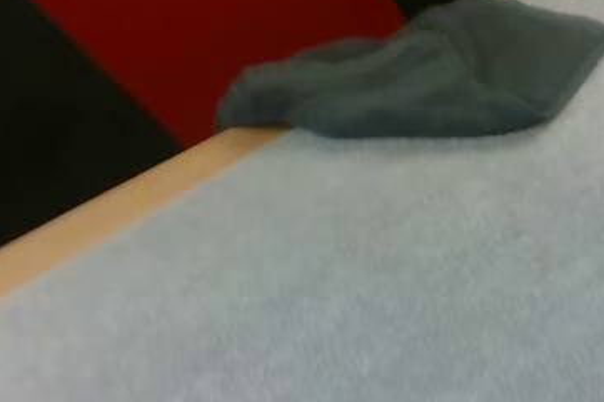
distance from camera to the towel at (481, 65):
0.717 m.
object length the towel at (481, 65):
0.243 m.
